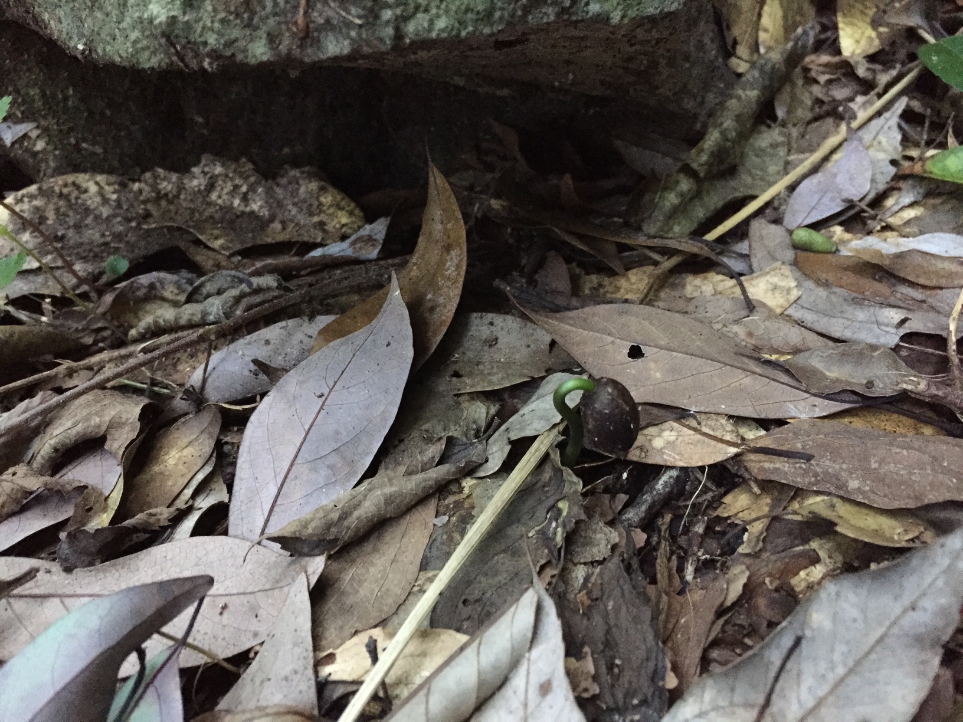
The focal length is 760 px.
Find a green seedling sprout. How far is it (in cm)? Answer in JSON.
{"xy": [571, 416], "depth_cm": 18.8}
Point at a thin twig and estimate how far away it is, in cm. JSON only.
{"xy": [784, 181], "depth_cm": 27.1}
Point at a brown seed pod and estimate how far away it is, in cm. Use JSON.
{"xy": [609, 418], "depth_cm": 18.3}
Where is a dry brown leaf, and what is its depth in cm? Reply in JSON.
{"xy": [679, 362], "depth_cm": 21.2}
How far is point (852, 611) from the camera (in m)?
0.15
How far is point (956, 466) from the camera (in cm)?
17.6
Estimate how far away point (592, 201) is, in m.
0.29
